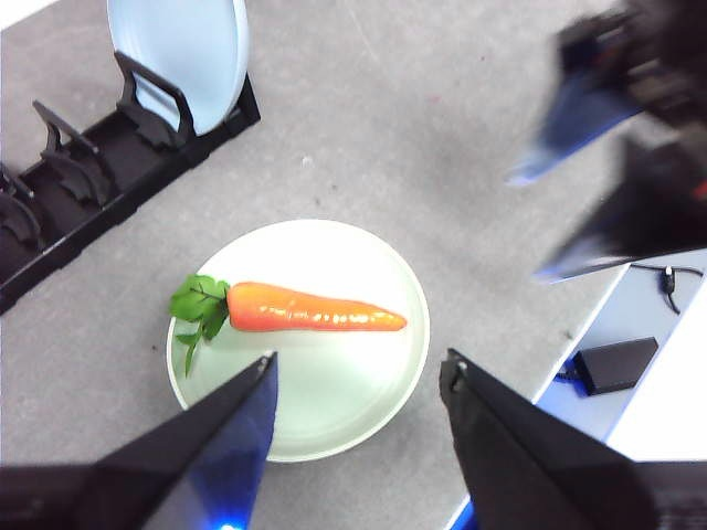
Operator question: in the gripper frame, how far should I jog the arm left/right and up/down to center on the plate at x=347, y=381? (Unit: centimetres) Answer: 1.1 cm left, 14.7 cm down.
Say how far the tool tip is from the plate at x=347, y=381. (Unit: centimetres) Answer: 26.1 cm.
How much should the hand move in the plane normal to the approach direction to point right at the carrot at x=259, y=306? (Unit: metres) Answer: 0.080 m left, 0.096 m down.
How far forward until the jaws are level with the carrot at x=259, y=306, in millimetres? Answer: 242 mm.
